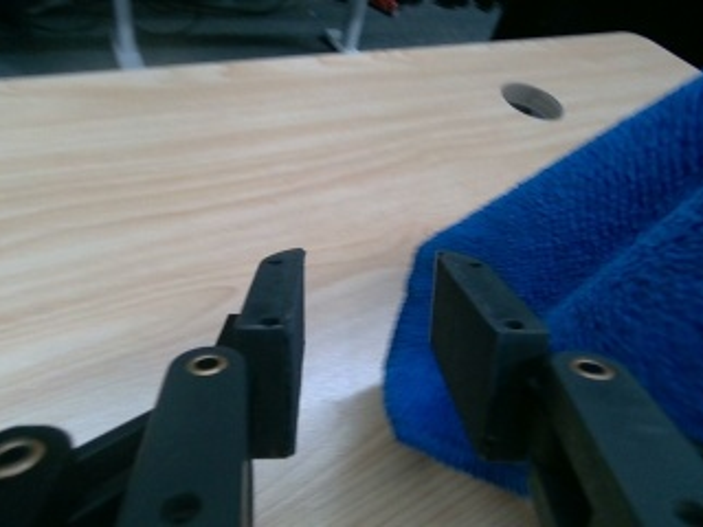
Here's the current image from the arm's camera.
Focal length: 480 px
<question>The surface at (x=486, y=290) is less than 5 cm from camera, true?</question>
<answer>no</answer>
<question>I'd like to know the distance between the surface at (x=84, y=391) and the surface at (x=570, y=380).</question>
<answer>approximately 15.3 cm</answer>
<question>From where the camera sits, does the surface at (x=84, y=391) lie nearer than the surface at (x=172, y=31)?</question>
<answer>yes</answer>
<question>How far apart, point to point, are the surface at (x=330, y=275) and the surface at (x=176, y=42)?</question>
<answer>approximately 152.4 cm</answer>
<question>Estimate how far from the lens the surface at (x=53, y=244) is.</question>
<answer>approximately 18.9 cm</answer>
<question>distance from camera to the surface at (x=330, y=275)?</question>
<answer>approximately 21.4 cm</answer>
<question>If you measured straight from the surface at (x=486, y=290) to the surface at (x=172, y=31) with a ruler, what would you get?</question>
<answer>approximately 170.5 cm</answer>
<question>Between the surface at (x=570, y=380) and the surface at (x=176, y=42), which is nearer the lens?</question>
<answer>the surface at (x=570, y=380)</answer>
